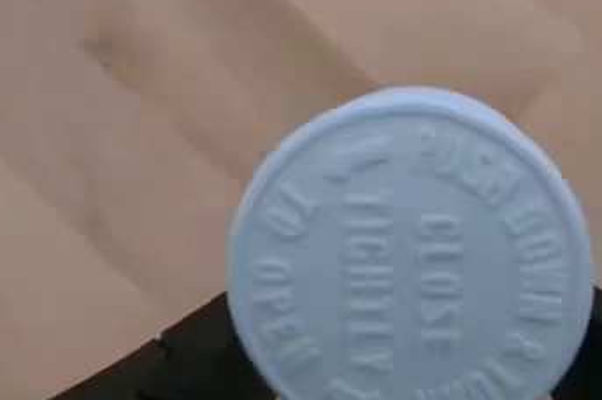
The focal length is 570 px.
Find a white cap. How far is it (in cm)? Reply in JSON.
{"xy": [409, 246], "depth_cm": 7.0}
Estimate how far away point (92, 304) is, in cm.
18.0
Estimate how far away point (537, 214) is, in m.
0.069
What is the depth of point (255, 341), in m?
0.072
